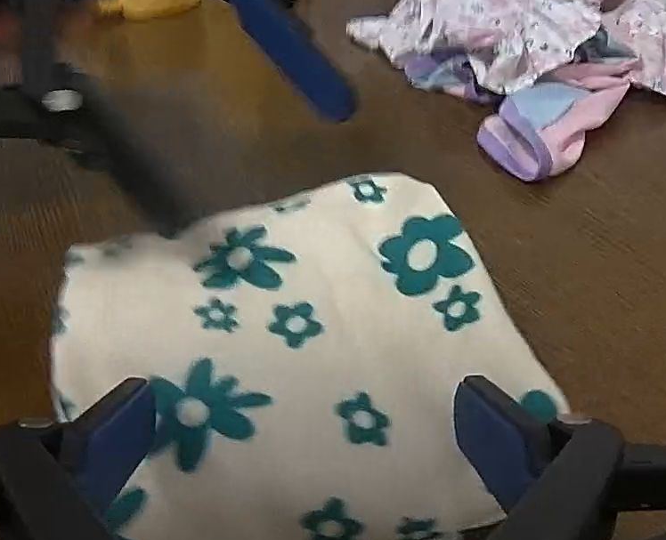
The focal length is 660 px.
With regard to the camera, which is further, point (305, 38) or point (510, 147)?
point (510, 147)

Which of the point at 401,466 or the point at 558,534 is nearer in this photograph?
the point at 558,534

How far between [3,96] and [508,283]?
0.705ft

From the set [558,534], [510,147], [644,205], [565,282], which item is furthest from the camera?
[510,147]

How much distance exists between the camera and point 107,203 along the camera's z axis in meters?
0.356

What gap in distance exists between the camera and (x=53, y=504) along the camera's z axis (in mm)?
69

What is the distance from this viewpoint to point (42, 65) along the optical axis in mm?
175

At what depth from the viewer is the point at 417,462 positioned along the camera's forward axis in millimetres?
144

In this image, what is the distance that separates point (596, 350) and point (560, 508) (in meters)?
0.194

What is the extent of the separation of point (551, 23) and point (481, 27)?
0.051 meters

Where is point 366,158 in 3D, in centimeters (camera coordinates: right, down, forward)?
(1.9, -6.4, 38.1)

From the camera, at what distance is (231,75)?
49.9 centimetres

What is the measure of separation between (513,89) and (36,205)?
0.302 meters

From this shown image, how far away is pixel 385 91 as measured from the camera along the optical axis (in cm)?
45.7

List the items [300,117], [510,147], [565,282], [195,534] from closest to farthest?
[195,534] → [565,282] → [510,147] → [300,117]

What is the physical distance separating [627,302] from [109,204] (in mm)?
271

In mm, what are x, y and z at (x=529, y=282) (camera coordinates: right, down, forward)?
(87, 6, 285)

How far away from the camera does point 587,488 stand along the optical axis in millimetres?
77

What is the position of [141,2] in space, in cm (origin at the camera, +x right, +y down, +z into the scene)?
(-20.8, -29.0, 66.0)

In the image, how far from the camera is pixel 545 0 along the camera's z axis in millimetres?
429

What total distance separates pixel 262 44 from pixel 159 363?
0.130 meters

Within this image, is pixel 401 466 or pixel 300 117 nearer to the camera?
pixel 401 466

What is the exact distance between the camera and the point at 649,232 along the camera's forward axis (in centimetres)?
30.9
